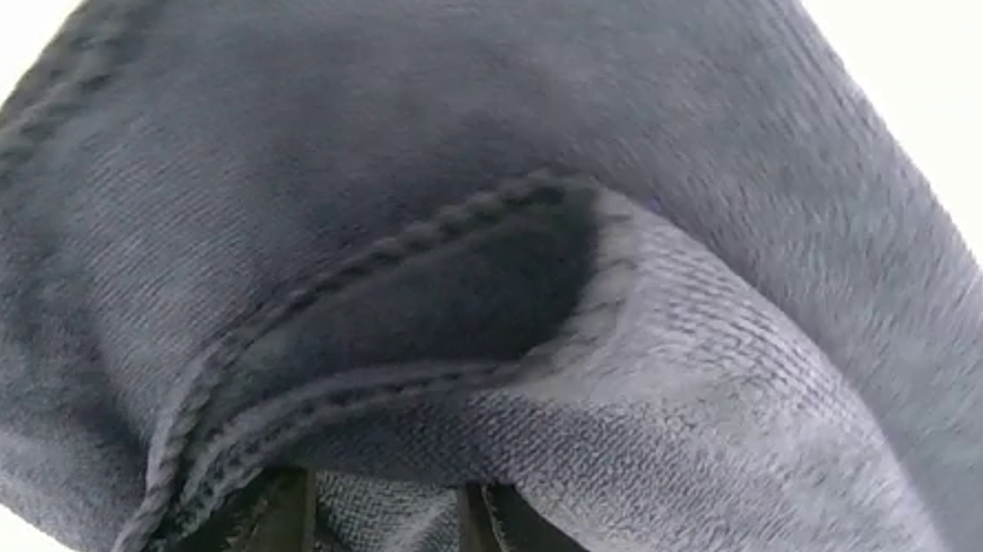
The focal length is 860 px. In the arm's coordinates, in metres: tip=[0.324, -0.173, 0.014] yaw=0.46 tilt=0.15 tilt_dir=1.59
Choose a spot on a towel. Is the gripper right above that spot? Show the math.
Towel: pixel (438, 164)
Going straight down, the gripper lands at: (388, 451)
Offset right in the picture ≈ 0.009 m
Offset up in the picture ≈ 0.051 m
Picture right, in the arm's axes = (cos(yaw), sin(yaw)) = (cos(0.46), sin(0.46)) = (0.896, 0.444)
Picture up, in the arm's axes = (-sin(yaw), cos(yaw)) = (-0.444, 0.896)
Move = offset right · picture right + offset up · picture up = 0.009 · (0.896, 0.444) + 0.051 · (-0.444, 0.896) = (-0.015, 0.050) m
Goal = tip + move = (0.324, -0.173) + (-0.015, 0.050) = (0.309, -0.123) m
Distance to move = √((-0.015)² + 0.050²) = 0.052 m
Lined up (within 0.02 m)? 0.052 ≥ 0.02, so no
